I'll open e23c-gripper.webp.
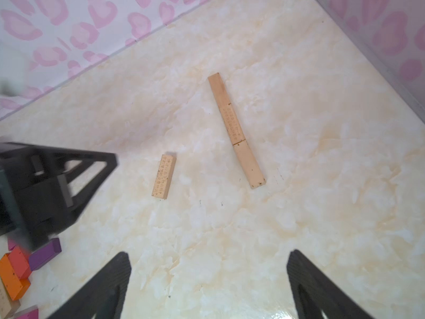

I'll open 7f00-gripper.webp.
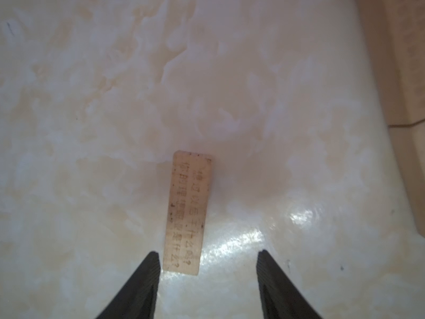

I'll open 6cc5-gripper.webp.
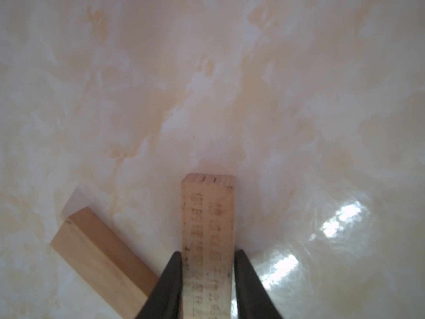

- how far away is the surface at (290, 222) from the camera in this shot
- 9.1 cm.
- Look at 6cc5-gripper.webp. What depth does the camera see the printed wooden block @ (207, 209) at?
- 7.9 cm.
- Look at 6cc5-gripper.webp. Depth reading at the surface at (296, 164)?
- 8.5 cm.
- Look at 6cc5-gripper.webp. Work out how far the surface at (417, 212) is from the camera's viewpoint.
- 8.2 cm.
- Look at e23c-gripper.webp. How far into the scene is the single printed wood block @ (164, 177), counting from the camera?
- 32.4 cm.
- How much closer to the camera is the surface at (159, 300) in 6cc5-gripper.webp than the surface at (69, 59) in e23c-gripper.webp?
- 41.2 cm.
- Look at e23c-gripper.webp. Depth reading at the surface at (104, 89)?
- 44.4 cm.
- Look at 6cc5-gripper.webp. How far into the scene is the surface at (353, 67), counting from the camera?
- 7.5 cm.
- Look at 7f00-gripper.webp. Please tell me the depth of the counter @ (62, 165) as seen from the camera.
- 12.4 cm.
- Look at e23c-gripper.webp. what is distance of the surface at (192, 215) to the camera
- 30.8 cm.
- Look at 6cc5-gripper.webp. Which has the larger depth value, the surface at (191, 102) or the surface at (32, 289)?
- The surface at (32, 289).
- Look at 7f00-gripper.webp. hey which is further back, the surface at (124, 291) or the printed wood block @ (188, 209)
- The printed wood block @ (188, 209).
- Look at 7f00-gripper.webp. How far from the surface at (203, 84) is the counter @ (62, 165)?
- 11.3 cm.
